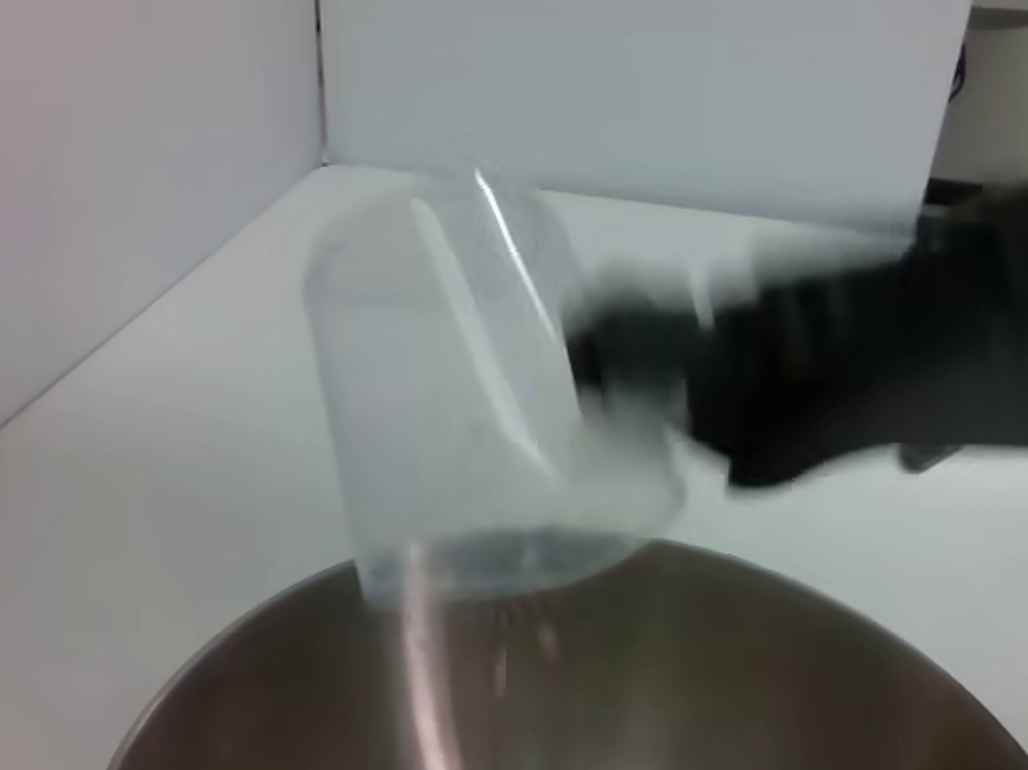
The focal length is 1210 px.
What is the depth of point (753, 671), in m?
0.366
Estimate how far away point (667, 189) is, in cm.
78.3
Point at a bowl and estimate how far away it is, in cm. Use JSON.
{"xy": [683, 677], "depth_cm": 37.7}
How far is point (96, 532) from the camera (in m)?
0.498
